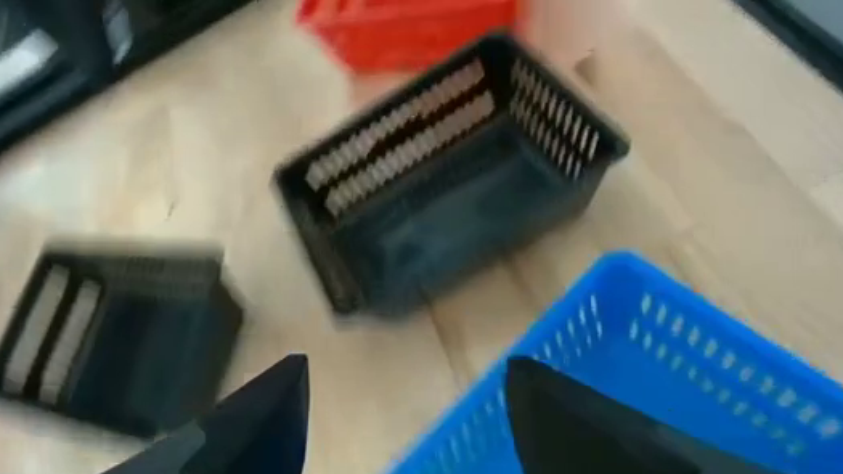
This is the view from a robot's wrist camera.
What does the askew black basket at (468, 163) measure lengthwise in inches? A rough figure will do.
Answer: roughly 6 inches
I want the one farther from the camera, the askew black basket at (468, 163) or the blue basket at (633, 335).
Answer: the askew black basket
How much distance lies between the blue basket at (633, 335) and the askew black basket at (468, 163), point to point in inches? A rough figure will do.
Answer: roughly 6 inches
